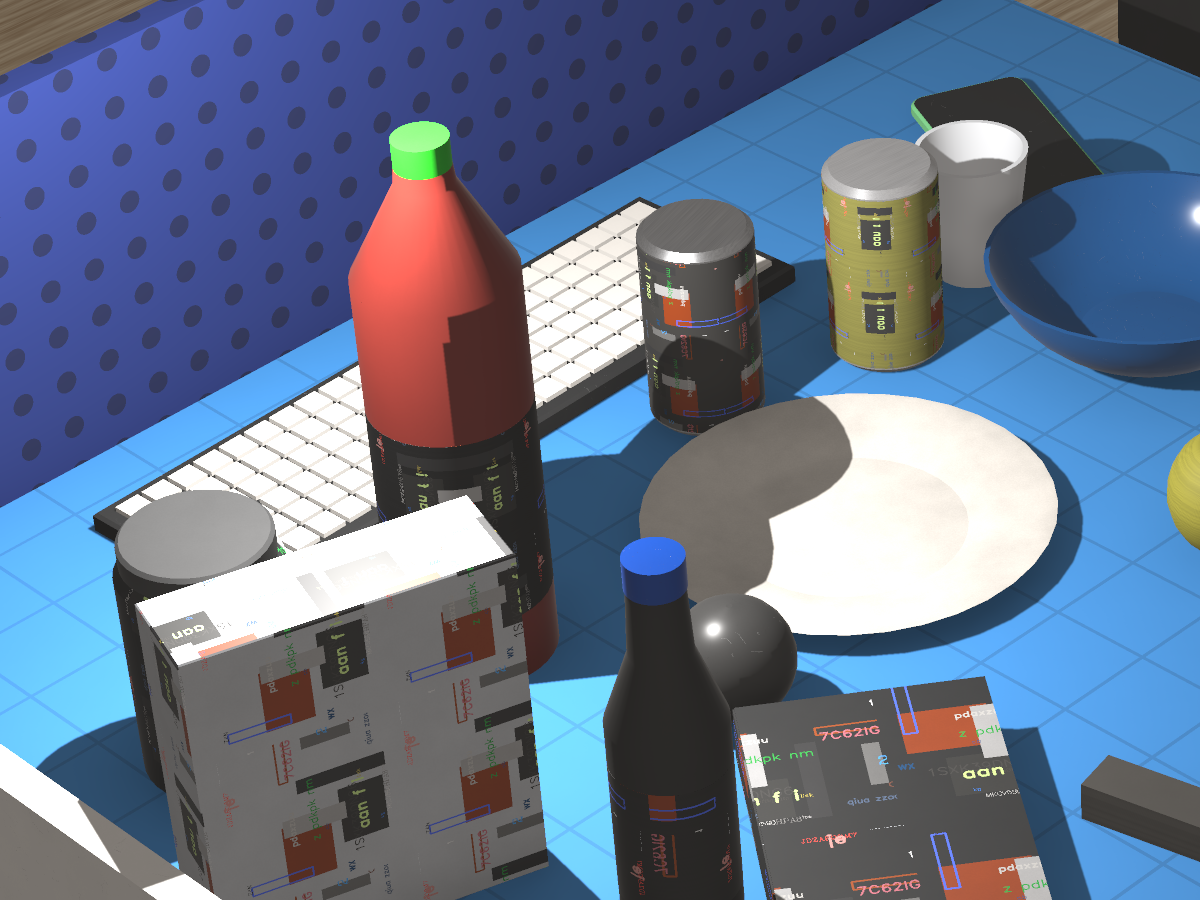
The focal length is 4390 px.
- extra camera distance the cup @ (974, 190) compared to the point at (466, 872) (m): 0.4
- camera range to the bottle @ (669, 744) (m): 2.0
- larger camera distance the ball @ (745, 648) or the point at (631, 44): point at (631, 44)
